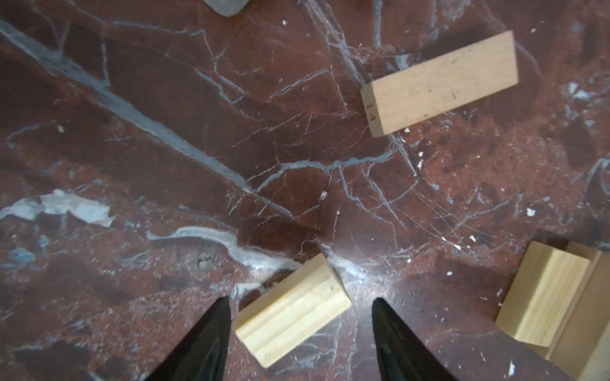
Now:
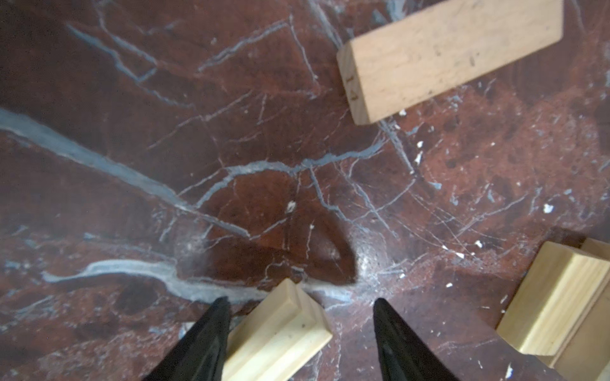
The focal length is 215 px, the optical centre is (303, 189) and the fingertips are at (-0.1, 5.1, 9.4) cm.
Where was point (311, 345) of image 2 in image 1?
[336, 307]
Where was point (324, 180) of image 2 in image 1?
[349, 177]
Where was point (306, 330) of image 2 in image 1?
[334, 293]
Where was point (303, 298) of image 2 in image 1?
[331, 269]
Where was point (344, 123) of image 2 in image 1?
[364, 136]
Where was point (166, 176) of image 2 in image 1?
[239, 167]
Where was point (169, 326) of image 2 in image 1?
[225, 285]
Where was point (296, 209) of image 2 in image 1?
[327, 197]
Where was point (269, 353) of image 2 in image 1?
[304, 308]
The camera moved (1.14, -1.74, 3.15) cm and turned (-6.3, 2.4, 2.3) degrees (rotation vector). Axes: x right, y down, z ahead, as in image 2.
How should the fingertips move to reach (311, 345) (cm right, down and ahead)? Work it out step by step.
In image 1: (336, 307)
Lens distortion: small
With the camera's turn undone = (336, 307) rotated by (6.3, -2.4, -2.3) degrees = (329, 276)
Disparity in y = 276 - 345 = -69 px
Pixels from centre = 276 - 189 = 87 px
Depth = (focal length * move down - pixels from centre * move ahead) / disparity = (215 * (-1.74) - 87 * 3.15) / (-69) = (-374.1 - 274.05) / (-69) = -648.15 / (-69) = 9.4 cm
Right of the camera: about 0.3 cm
Down from the camera: about 6.4 cm
Offset = (right, down, depth) - fingertips = (0.3, 6.4, 9.4) - (-0.1, 5.1, 9.4) = (0.4, 1.3, 0.0) cm
Is that point where the fingertips would close? maybe
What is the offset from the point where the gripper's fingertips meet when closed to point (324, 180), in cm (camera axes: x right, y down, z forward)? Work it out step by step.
In image 1: (349, 177)
Lens distortion: small
With the camera's turn undone = (349, 177) rotated by (6.3, -2.4, -2.3) degrees = (339, 152)
Disparity in y = 152 - 180 = -28 px
Pixels from centre = 152 - 189 = -37 px
Depth = (focal length * move down - pixels from centre * move ahead) / disparity = (215 * (-1.74) - (-37) * 3.15) / (-28) = (-374.1 - (-116.55)) / (-28) = -257.55 / (-28) = 9.2 cm
Right of the camera = (x - centre x) * depth / focal length = (324 - 303) * 9.2 / 215 = 0.9 cm
Down from the camera = (y - centre y) * depth / focal length = (180 - 189) * 9.2 / 215 = -0.4 cm
Offset = (right, down, depth) - fingertips = (0.9, -0.4, 9.2) - (-0.1, 5.1, 9.4) = (1.0, -5.5, -0.2) cm
Is that point where the fingertips would close? no
